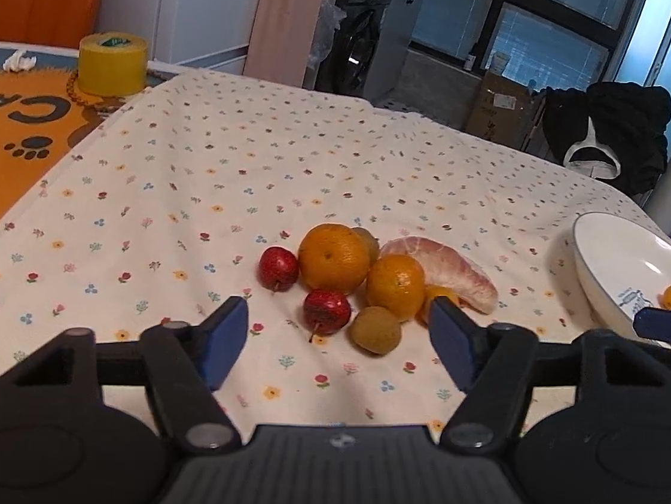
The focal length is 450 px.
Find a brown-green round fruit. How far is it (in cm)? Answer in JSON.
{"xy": [375, 330], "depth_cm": 22.9}
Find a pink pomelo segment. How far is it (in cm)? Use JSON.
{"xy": [450, 273], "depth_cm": 29.3}
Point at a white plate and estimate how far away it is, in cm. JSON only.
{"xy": [621, 255], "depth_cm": 38.2}
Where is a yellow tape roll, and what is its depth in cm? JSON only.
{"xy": [113, 63], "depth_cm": 39.6}
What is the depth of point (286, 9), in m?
1.18
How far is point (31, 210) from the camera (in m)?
0.24
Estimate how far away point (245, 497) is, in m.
0.05
